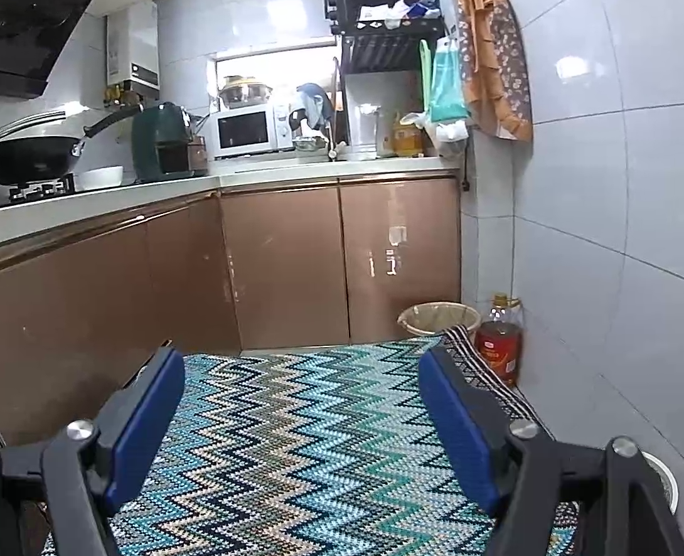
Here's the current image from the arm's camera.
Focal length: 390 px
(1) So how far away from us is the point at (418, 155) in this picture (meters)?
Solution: 1.607 m
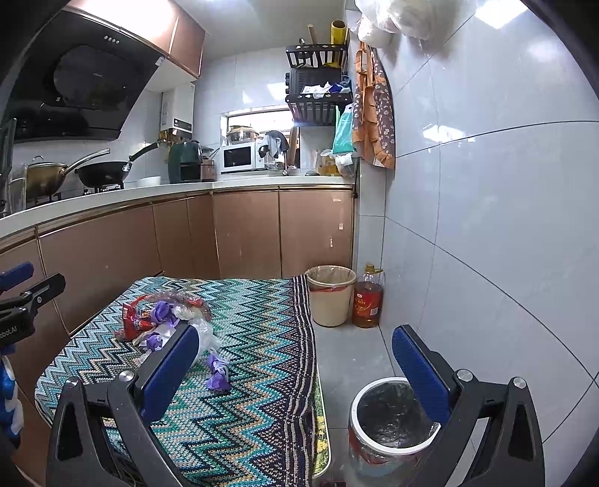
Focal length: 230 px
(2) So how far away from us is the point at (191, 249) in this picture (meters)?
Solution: 1.200 m
